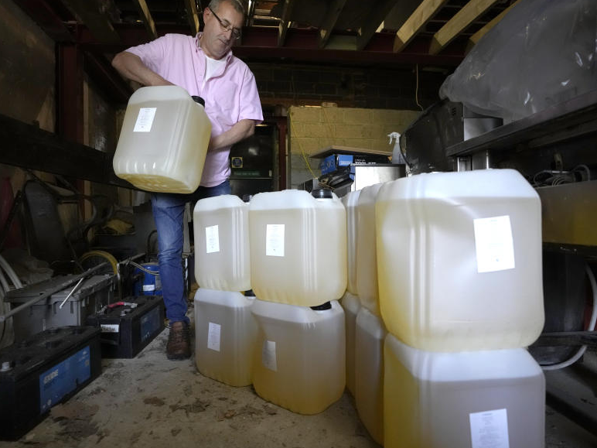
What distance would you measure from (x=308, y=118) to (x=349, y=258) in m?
3.22

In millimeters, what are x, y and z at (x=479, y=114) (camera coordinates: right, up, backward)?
(758, 461, -1444)

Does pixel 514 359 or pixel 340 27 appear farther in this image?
pixel 340 27

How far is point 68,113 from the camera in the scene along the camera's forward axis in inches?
129

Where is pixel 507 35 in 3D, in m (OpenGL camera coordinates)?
(0.72, 0.64, -1.17)

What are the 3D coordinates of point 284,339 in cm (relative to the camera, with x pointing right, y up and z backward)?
(-4, -36, -112)

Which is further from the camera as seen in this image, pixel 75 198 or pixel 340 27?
pixel 340 27

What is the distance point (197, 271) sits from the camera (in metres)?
1.41

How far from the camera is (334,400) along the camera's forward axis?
1184 mm

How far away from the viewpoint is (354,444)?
982mm

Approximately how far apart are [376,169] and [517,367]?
6.60 feet

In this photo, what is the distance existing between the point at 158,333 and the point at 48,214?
1.27 meters

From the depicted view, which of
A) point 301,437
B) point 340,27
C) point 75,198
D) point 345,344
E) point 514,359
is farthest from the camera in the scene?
point 340,27

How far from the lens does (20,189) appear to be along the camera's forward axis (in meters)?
2.30

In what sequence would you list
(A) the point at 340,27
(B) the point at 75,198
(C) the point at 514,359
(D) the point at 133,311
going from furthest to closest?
(A) the point at 340,27
(B) the point at 75,198
(D) the point at 133,311
(C) the point at 514,359

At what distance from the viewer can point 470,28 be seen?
3553 millimetres

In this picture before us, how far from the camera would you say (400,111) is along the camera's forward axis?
432 centimetres

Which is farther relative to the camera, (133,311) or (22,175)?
(22,175)

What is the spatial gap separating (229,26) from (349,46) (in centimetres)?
224

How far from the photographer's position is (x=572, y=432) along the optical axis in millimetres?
998

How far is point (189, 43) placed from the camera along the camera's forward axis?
1649 millimetres

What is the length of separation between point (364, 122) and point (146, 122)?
10.9 ft

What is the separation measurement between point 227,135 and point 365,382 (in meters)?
1.17
